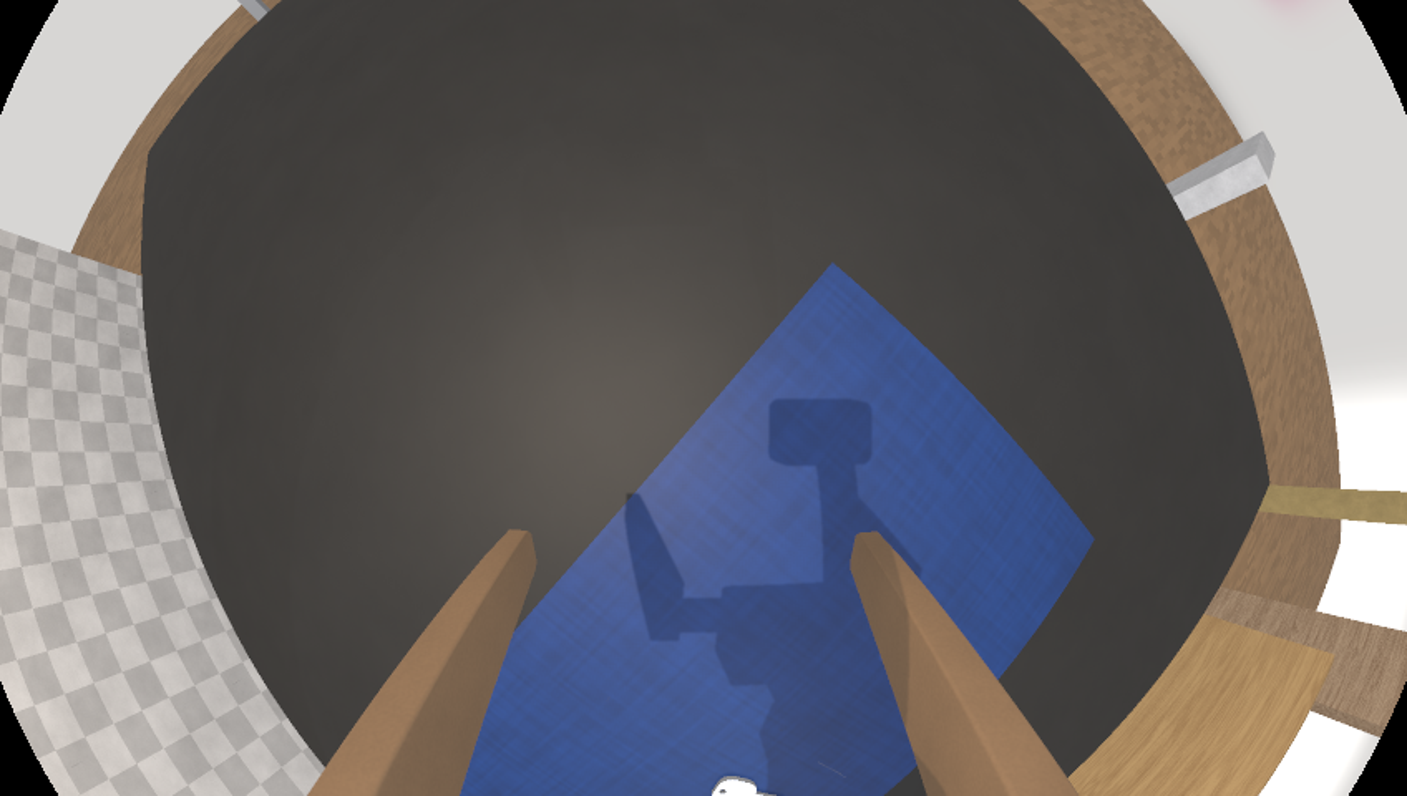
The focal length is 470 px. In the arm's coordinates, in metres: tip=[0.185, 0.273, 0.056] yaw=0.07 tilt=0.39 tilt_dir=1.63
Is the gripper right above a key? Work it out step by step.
Key: pixel (735, 788)
Spot straight below the gripper: (693, 498)
Gap right in the picture ≈ 0.023 m
Gap up in the picture ≈ -0.176 m
Picture right, in the arm's axes = (cos(yaw), sin(yaw)) = (cos(0.07), sin(0.07)) = (0.998, 0.070)
Picture up, in the arm's axes = (-sin(yaw), cos(yaw)) = (-0.070, 0.998)
Move = gap right × picture right + gap up × picture up = 0.023 × (0.998, 0.070) + (-0.176) × (-0.070, 0.998) = (0.035, -0.174) m
New position = tip + move = (0.185, 0.273) + (0.035, -0.174) = (0.220, 0.099) m
Distance to move = √(0.035² + (-0.174)²) = 0.177 m
Lined up (within 0.02 m)? 0.177 ≥ 0.02, so no
